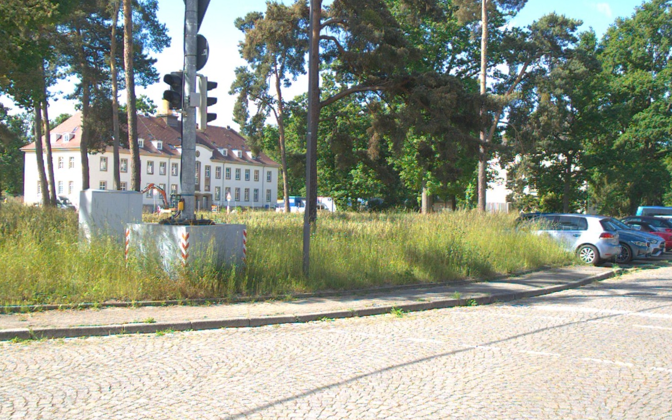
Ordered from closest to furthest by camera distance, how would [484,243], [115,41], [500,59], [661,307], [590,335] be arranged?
1. [590,335]
2. [661,307]
3. [484,243]
4. [115,41]
5. [500,59]

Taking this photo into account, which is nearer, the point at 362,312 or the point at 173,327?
the point at 173,327

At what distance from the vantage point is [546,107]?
69.9 metres

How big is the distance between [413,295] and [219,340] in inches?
196

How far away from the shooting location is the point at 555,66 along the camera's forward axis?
69.3m

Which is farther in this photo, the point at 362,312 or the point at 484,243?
the point at 484,243

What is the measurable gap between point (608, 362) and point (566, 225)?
1642 cm

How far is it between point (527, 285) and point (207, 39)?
7.64 meters

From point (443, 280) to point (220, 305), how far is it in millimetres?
5249

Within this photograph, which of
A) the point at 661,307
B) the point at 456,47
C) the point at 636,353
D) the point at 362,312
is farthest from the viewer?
the point at 456,47

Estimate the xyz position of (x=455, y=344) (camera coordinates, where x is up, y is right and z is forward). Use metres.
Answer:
(-1.46, 1.35, 8.57)

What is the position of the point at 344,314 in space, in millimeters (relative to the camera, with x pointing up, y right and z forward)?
(-1460, 129, 11108)

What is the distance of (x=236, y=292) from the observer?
11785 millimetres

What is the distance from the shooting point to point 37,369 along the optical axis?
694 centimetres

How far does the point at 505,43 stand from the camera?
232ft

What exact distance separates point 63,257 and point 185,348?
4.27m

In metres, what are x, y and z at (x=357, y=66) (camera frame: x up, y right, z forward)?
(5.31, 0.83, 29.30)

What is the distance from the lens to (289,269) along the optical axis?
13030 millimetres

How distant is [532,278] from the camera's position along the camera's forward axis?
16.5 meters

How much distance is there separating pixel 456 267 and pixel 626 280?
4662mm

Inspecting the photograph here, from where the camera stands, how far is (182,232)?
11737mm

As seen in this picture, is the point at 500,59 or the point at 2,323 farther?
the point at 500,59

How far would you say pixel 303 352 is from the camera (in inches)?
312
